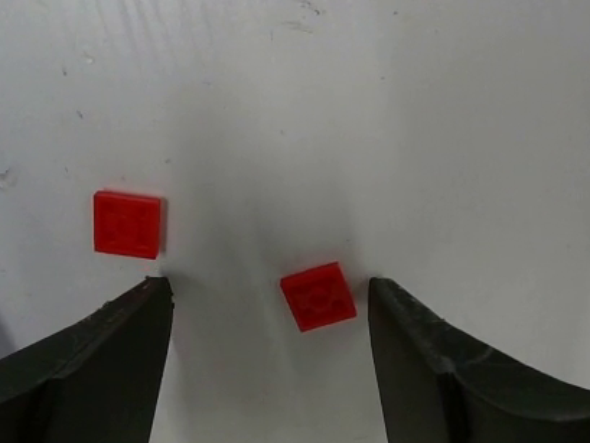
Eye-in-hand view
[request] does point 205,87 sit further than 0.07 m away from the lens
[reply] yep
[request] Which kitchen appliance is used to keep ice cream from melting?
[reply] A freezer
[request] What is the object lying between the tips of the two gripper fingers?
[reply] It is a small, square red block that looks like a toy building brick.
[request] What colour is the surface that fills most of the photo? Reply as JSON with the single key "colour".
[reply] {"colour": "grey"}
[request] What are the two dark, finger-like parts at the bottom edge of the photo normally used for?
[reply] Gripping and picking up objects
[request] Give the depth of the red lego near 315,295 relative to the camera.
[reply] 0.148 m
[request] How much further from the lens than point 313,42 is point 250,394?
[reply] 0.040 m
